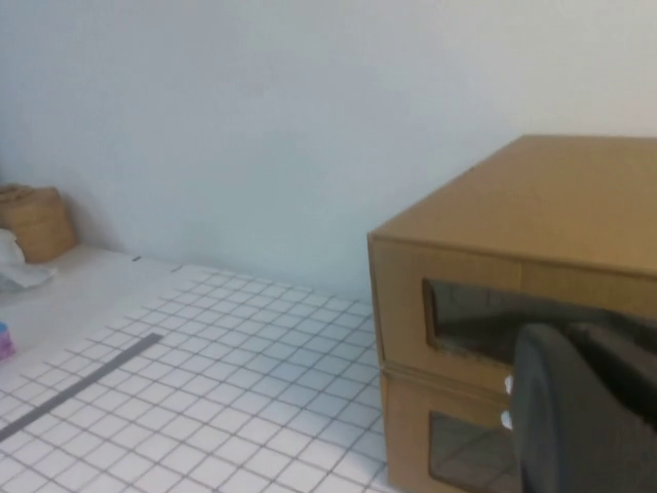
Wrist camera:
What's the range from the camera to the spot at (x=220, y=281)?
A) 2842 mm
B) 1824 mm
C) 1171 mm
C
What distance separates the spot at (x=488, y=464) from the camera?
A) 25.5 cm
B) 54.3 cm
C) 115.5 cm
B
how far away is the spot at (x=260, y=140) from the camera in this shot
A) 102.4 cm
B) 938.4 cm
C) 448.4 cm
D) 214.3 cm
A
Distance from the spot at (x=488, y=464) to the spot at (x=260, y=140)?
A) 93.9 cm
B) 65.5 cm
B
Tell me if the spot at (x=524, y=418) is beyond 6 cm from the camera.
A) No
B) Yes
B
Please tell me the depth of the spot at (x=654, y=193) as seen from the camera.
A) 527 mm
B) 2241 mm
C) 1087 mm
A
